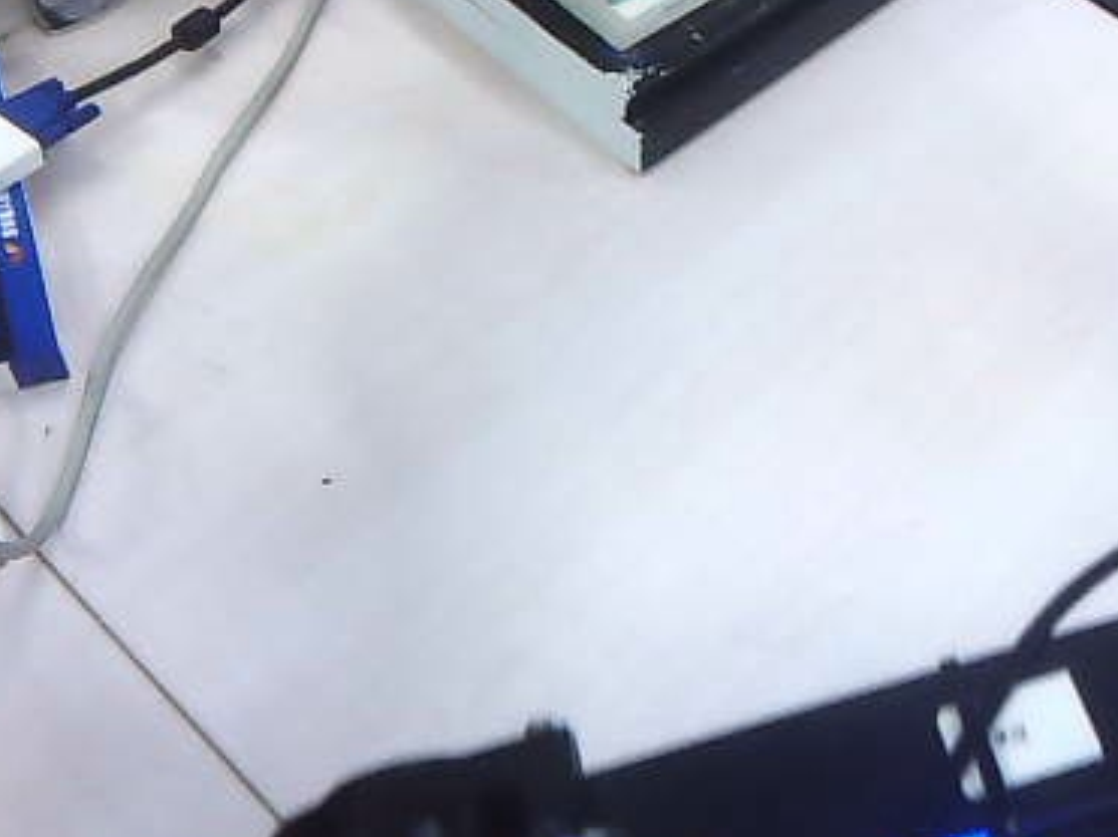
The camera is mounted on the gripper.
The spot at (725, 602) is 0.0 in above the tabletop.
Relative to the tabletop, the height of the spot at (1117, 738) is 11.7 in.
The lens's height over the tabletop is 20.9 in.
